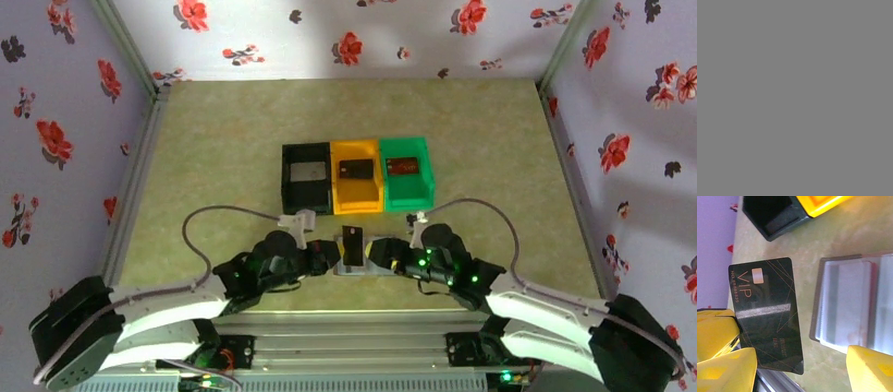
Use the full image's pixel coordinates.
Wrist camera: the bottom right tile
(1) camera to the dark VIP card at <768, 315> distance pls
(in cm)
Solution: Depth: 12.5 centimeters.
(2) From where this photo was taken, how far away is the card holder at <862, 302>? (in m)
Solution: 0.155 meters or so.
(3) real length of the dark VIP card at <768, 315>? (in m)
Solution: About 0.084 meters, I think.
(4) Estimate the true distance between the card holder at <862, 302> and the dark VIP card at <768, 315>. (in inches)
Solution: About 3.4 inches apart.
